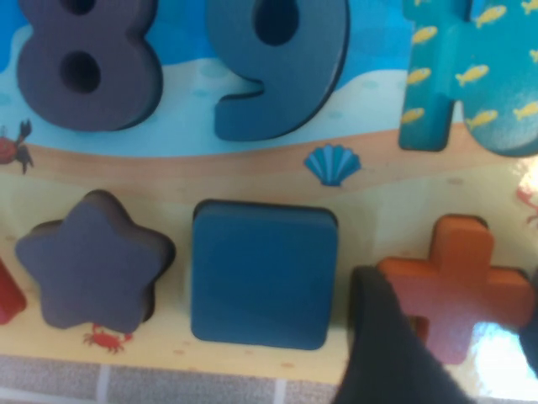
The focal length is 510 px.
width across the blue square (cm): 3
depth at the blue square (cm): 12
